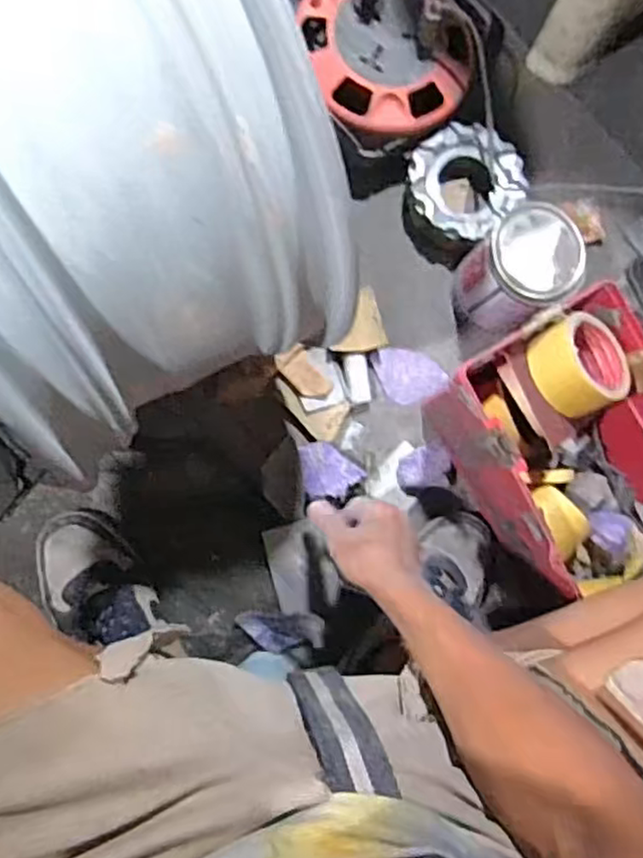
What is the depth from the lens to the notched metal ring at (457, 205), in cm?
78.5
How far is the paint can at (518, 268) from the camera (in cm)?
73.6
